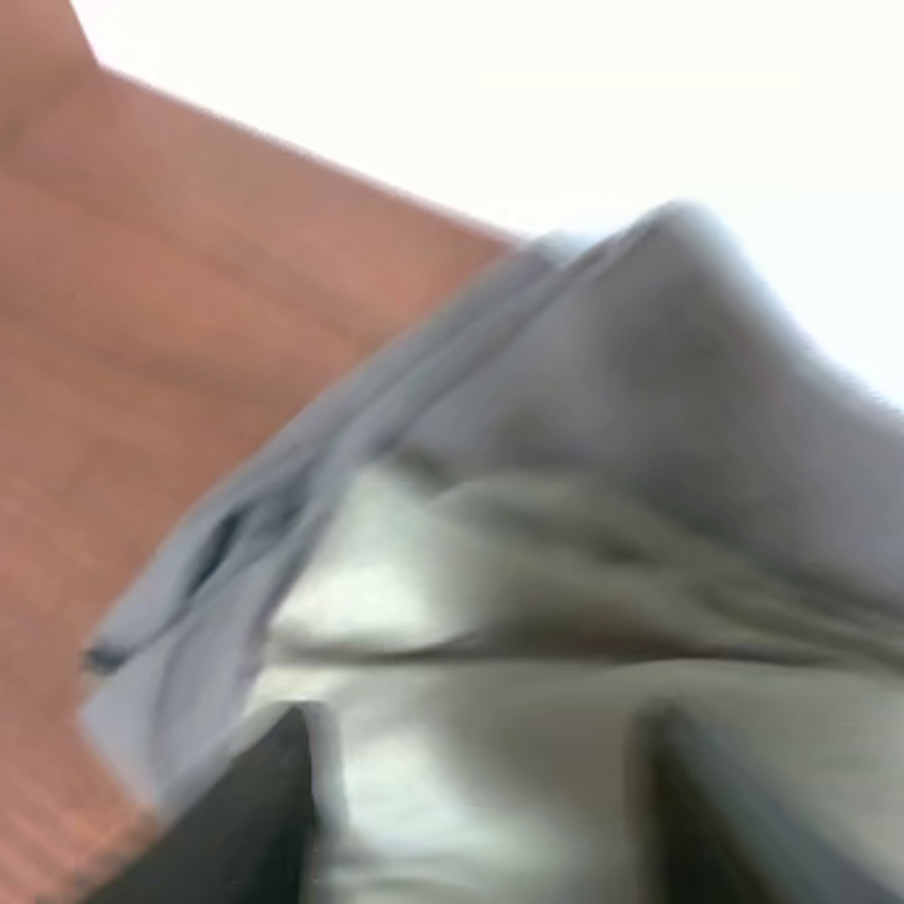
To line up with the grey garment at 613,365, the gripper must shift right.
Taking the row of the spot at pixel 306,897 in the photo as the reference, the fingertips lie above it.
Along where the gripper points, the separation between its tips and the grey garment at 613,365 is 0.22 m.
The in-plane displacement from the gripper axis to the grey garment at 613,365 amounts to 0.05 m right and 0.03 m down.
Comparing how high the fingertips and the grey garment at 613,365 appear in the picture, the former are lower.
